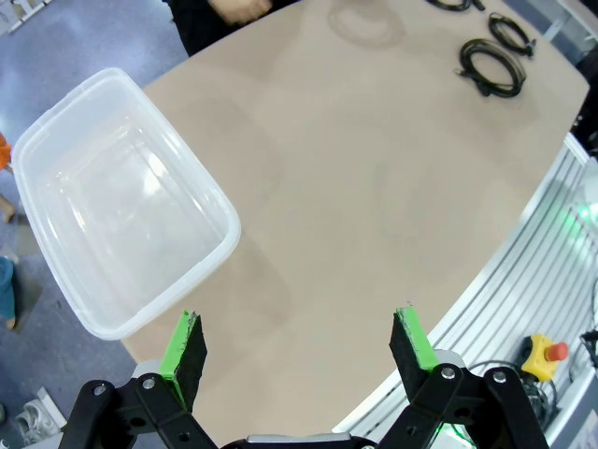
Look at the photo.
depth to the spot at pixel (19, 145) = 0.350 metres
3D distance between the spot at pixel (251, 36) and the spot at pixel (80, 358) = 1.408 metres
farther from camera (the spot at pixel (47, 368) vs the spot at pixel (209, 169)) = the spot at pixel (47, 368)
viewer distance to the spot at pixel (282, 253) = 0.451 metres
